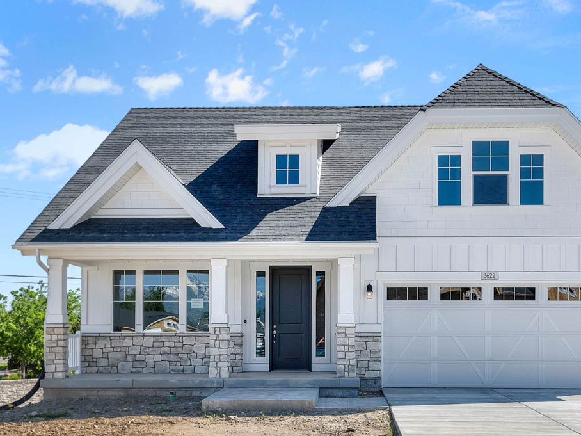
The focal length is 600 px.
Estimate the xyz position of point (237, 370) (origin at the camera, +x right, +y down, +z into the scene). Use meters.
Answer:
(-1.08, 3.11, 12.17)

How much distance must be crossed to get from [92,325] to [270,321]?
375 centimetres

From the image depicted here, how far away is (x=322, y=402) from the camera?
33.4ft

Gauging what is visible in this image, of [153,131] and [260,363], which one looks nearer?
[260,363]

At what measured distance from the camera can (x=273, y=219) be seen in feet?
39.4

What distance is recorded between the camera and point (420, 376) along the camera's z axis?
468 inches

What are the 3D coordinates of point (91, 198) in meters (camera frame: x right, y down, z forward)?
(-3.93, -0.38, 12.14)

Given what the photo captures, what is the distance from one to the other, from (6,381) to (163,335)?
453 inches

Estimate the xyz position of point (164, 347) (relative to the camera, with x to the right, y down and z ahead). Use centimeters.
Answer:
(-265, 275, 1271)

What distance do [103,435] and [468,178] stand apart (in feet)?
26.4

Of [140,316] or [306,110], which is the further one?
[306,110]

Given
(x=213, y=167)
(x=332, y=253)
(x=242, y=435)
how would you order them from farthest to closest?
(x=213, y=167)
(x=332, y=253)
(x=242, y=435)

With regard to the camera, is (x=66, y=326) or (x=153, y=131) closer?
(x=66, y=326)

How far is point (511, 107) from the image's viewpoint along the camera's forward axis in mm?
11293

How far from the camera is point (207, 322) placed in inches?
504

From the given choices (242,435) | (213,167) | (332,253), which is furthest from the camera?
(213,167)

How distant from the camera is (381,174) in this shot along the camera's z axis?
12058 millimetres

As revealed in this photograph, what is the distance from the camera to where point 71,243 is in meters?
11.6

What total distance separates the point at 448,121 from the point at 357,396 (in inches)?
219

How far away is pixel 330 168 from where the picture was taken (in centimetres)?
1371

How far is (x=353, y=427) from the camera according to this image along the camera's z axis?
833 centimetres

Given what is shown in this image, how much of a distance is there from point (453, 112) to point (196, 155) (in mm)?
6287

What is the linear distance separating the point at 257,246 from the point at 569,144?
652 cm
